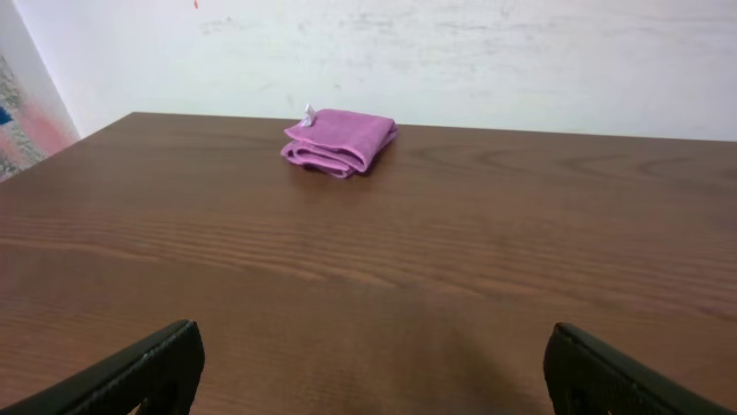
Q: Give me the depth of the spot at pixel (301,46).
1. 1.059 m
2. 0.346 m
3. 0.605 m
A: 3
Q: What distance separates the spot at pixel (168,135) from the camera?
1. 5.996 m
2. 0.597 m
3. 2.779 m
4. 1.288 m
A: 2
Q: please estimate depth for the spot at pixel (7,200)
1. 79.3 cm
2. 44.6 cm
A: 2
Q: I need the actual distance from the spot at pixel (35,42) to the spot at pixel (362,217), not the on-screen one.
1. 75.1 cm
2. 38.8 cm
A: 1
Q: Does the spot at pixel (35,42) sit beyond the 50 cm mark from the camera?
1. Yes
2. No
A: 1
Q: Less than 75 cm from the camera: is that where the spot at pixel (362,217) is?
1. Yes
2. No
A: 1
